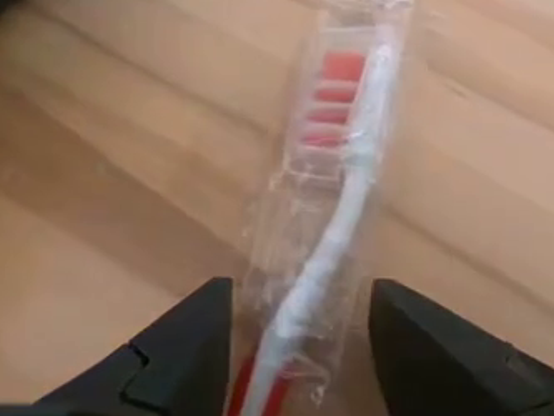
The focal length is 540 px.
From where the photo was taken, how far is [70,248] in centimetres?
12.1

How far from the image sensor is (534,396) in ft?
0.205

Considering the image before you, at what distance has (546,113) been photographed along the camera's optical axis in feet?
0.399

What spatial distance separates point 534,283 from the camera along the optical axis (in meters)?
0.109

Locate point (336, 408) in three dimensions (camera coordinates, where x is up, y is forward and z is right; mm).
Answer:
(-39, 106, 12)

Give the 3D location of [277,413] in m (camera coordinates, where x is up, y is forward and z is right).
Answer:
(-0.040, 0.104, 0.000)

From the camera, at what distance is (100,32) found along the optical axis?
14.3cm

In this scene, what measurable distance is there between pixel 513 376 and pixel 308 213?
57 mm

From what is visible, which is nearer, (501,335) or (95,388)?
(95,388)

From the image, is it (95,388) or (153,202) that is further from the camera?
(153,202)

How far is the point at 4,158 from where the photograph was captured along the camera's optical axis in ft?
0.431

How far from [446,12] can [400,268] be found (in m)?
0.066

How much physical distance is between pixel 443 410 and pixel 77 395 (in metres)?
0.049

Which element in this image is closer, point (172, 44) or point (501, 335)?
point (501, 335)

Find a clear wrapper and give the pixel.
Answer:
(336, 177)

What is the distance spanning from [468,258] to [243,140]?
0.184 feet

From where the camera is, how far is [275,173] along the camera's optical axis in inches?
4.81

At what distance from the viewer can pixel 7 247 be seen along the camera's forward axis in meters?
0.122
